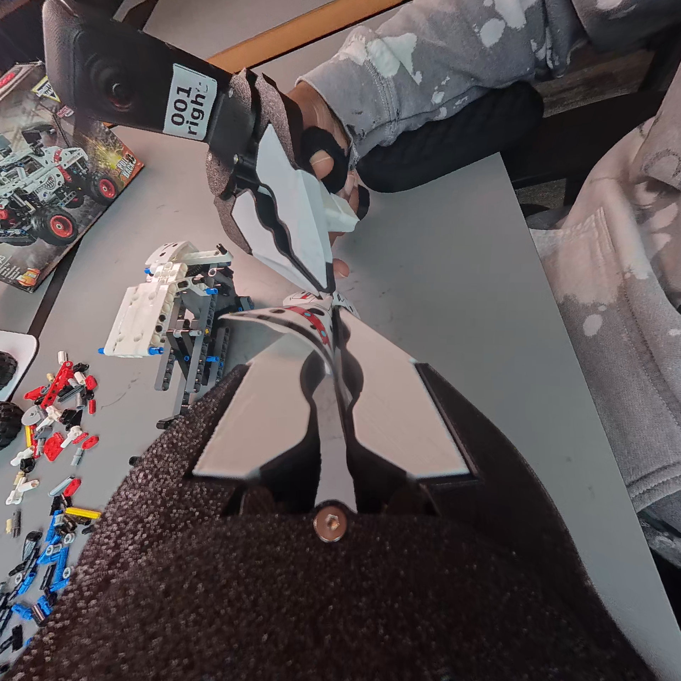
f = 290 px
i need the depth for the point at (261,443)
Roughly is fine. 0.07m
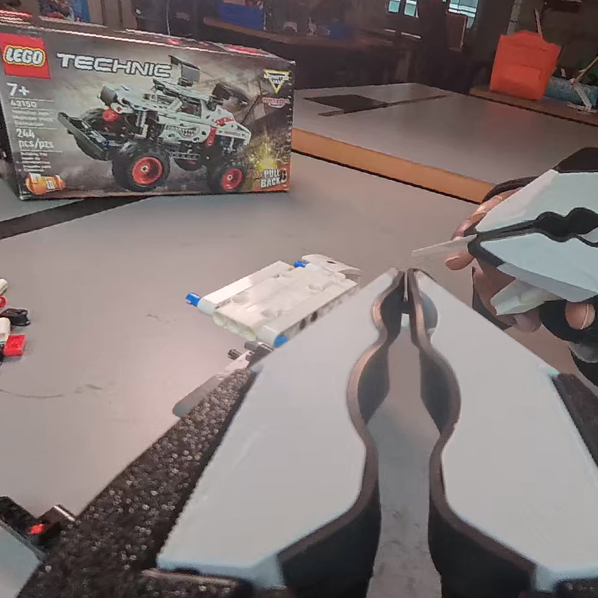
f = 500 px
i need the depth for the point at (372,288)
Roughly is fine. 0.12m
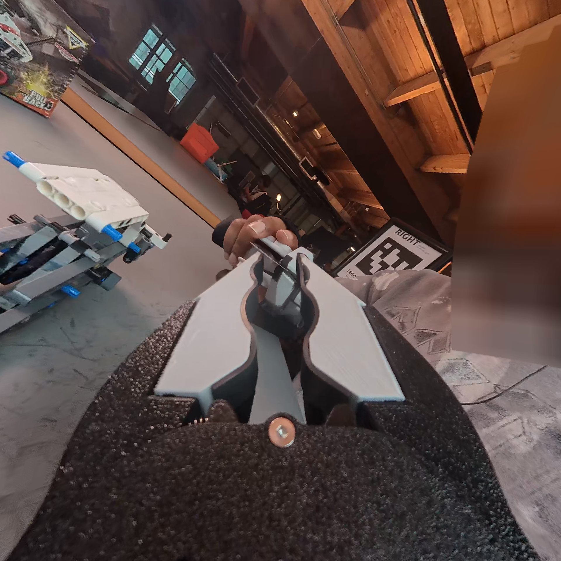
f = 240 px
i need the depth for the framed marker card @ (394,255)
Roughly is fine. 0.78m
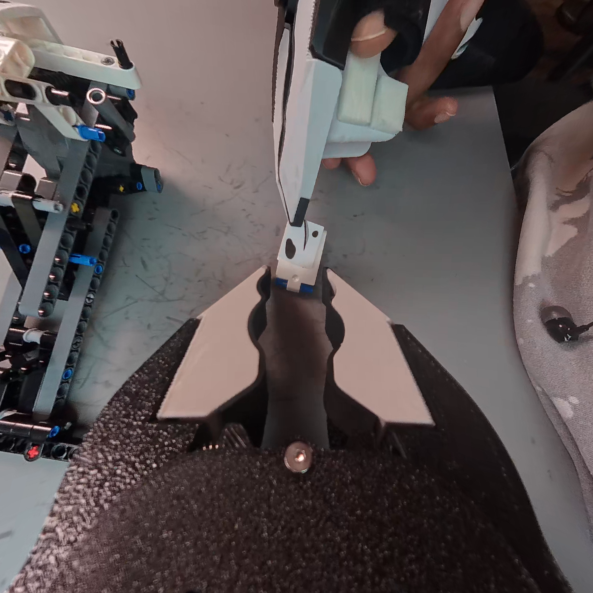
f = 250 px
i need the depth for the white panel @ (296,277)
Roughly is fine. 0.15m
